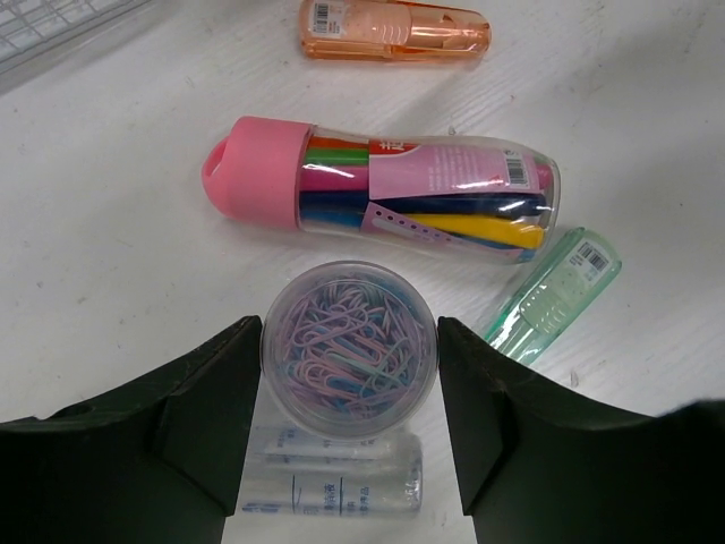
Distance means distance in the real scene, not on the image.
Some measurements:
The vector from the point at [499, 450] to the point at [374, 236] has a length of 10.6 cm.
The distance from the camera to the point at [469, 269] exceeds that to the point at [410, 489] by 3.3 cm.
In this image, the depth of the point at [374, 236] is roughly 17.3 cm.
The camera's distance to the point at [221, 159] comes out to 16.2 cm.
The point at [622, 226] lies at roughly 19.9 cm from the camera.
